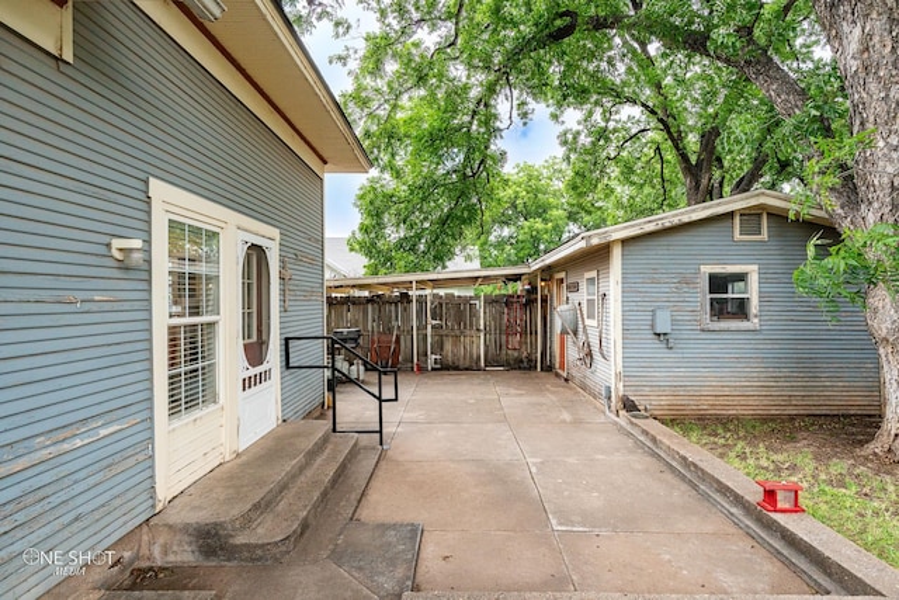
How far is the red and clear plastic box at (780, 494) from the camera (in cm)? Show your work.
Opposite edges: (757, 505), (803, 506)
Real size ≈ 32.4 cm
Size in the image = sqrt((803 - 757)^2 + (506 - 505)^2) = 46 px
Focal length ≈ 460 px
Depth = focal length * real size / size in the image = 460 * 32.4 / 46 = 324.0 cm
